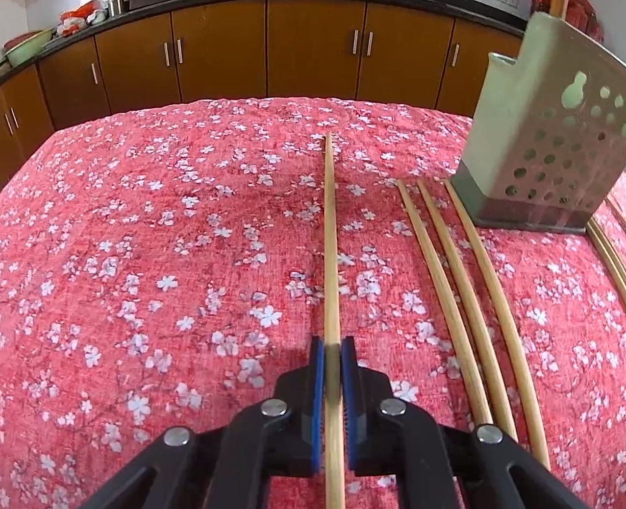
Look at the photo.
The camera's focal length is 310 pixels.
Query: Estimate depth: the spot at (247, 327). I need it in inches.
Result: 5.5 in.
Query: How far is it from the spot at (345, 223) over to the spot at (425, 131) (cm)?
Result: 15.9 cm.
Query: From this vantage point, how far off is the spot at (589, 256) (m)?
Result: 0.181 m.
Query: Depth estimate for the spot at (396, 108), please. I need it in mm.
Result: 315 mm.
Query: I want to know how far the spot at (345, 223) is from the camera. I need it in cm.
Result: 18.8 cm.
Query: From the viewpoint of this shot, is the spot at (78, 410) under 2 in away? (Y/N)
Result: N.
